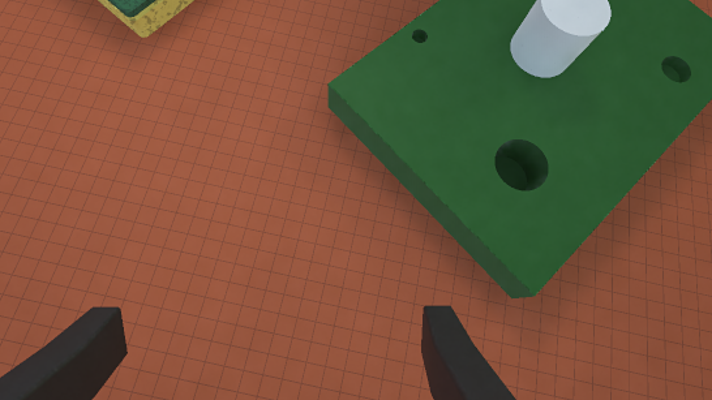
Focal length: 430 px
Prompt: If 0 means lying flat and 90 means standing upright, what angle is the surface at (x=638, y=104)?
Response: 0°

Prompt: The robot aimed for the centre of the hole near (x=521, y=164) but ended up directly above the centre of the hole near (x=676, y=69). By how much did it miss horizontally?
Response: 0.11 metres

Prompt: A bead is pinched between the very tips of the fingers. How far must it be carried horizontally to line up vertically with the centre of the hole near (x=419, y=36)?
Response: 0.15 metres

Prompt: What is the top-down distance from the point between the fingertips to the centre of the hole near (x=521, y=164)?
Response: 0.13 metres

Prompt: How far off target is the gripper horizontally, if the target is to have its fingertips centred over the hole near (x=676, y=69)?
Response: 0.24 metres

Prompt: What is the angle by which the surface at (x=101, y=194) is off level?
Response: 0°

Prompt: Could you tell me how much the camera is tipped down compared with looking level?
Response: 75°

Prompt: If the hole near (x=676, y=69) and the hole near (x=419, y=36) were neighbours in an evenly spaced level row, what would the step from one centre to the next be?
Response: 0.14 metres

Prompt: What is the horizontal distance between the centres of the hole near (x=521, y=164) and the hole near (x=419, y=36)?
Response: 0.08 metres

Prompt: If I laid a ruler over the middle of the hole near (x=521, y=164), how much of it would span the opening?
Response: 0.03 metres

